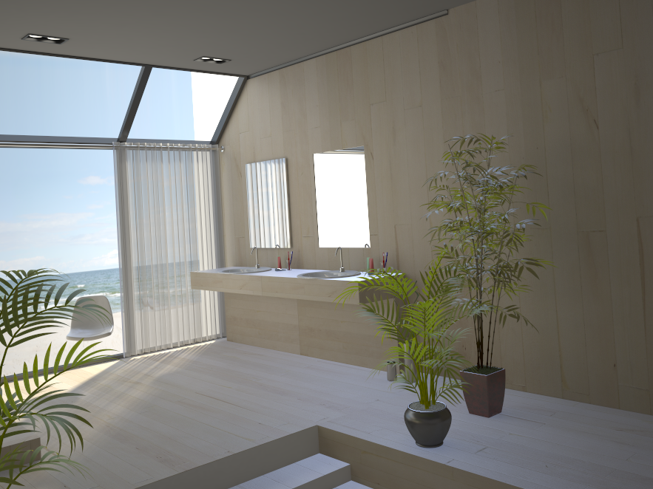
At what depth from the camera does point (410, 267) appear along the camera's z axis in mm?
5252

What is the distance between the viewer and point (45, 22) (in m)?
4.44

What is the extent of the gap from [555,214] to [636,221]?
0.51m

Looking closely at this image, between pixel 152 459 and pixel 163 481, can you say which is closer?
pixel 163 481

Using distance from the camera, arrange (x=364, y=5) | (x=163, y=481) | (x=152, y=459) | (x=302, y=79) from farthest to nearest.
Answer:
1. (x=302, y=79)
2. (x=364, y=5)
3. (x=152, y=459)
4. (x=163, y=481)

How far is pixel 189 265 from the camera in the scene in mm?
6795

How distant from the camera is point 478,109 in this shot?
4.65 metres

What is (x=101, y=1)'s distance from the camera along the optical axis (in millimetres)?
4091

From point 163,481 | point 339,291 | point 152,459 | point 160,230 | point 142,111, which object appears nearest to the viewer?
point 163,481

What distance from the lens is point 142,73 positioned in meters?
5.92

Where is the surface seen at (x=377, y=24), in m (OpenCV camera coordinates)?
(0.40, -1.73, 5.02)

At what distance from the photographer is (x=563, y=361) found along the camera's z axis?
14.3 ft

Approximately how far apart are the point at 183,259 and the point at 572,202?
399 centimetres

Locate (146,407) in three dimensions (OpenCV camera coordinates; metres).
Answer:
(-1.28, 1.15, 4.72)

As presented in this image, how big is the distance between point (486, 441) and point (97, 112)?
47.7 ft

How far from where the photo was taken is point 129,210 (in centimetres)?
632

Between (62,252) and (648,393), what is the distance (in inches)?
563

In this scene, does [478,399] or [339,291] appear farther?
[339,291]

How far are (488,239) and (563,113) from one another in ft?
3.35

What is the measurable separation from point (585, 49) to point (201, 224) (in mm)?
4191

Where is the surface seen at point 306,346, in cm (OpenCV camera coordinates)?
(-18, 92, 606)

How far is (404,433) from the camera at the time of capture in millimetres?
3896

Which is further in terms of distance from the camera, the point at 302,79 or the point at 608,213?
the point at 302,79
